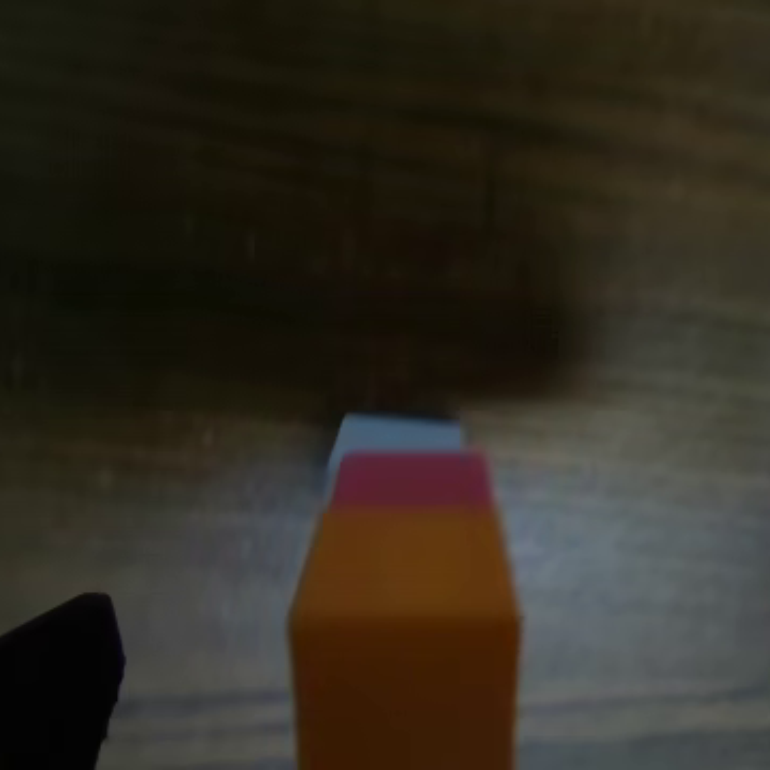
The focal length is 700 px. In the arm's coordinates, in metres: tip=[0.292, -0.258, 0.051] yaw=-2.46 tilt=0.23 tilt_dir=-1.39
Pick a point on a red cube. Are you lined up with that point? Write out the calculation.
Red cube: at (411, 482)
Spot straight below the gripper: (446, 643)
Gap right in the image ≈ -0.004 m
Gap up in the image ≈ 0.017 m
Image right, in the arm's axes = (cos(yaw), sin(yaw)) = (cos(-2.46), sin(-2.46)) = (-0.777, -0.630)
Image up, in the arm's axes = (-sin(yaw), cos(yaw)) = (0.630, -0.777)
Move = gap right × image right + gap up × image up = -0.004 × (-0.777, -0.630) + 0.017 × (0.630, -0.777) = (0.014, -0.011) m
Target = tip + move = (0.292, -0.258) + (0.014, -0.011) = (0.306, -0.269) m
Distance to move = √(0.014² + (-0.011)²) = 0.018 m
Lined up (within 0.02 m)? 0.018 < 0.02, so yes
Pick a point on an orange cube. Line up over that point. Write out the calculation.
Orange cube: at (405, 640)
Spot straight below the gripper: (446, 643)
Gap right in the image ≈ -0.006 m
Gap up in the image ≈ 0.012 m
Image right, in the arm's axes = (cos(yaw), sin(yaw)) = (cos(-2.46), sin(-2.46)) = (-0.777, -0.630)
Image up, in the arm's axes = (-sin(yaw), cos(yaw)) = (0.630, -0.777)
Move = gap right × image right + gap up × image up = -0.006 × (-0.777, -0.630) + 0.012 × (0.630, -0.777) = (0.012, -0.006) m
Target = tip + move = (0.292, -0.258) + (0.012, -0.006) = (0.304, -0.264) m
Distance to move = √(0.012² + (-0.006)²) = 0.013 m
Already lined up (within 0.02 m)? 0.013 < 0.02, so yes
